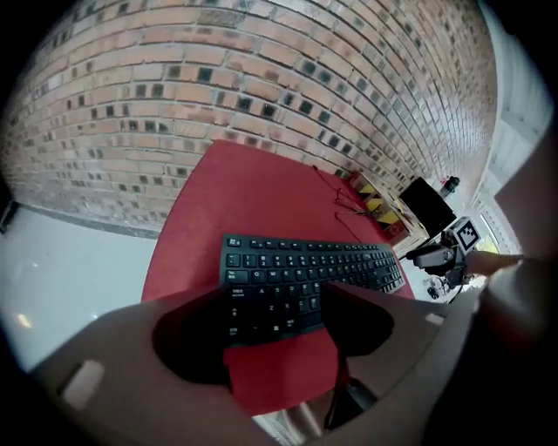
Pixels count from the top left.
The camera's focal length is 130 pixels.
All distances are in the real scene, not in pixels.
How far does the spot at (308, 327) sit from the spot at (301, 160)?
around 53.9 cm
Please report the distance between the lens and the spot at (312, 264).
around 18.2 cm
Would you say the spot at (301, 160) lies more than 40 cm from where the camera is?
yes
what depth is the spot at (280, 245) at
around 18.2 cm
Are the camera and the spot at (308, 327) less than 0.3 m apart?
yes
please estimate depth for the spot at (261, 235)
around 20.8 cm
